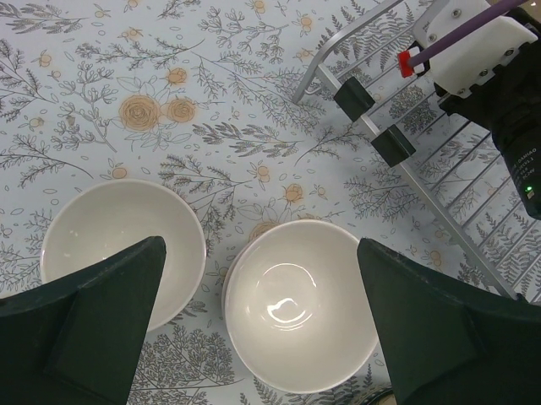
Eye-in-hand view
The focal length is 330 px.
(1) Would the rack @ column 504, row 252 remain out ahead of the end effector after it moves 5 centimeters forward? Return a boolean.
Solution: true
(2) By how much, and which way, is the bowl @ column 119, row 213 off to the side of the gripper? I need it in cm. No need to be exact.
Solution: left by 13
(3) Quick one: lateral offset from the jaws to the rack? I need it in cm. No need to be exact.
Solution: right by 27
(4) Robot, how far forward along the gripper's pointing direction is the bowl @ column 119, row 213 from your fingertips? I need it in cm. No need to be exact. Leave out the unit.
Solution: 10
